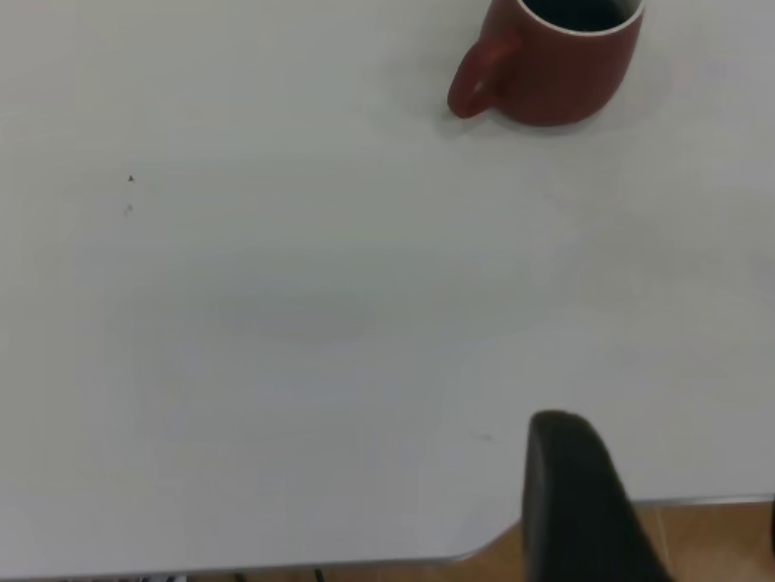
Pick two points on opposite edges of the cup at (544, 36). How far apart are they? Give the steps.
Physical size ≈ 9.3 cm
Endpoints: (489, 9), (624, 75)
Apparent size = √((624 − 489)² + (75 − 9)²) = 150 px
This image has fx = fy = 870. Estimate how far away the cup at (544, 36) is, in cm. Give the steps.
Depth = focal length × physical size / apparent size = 870 × 9.3 / 150 = 53.9 cm
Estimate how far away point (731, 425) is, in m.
0.483
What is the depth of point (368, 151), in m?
0.551
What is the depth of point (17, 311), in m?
0.497
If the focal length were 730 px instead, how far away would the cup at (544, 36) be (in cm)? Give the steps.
Depth = focal length × physical size / apparent size = 730 × 9.3 / 150 = 45.3 cm
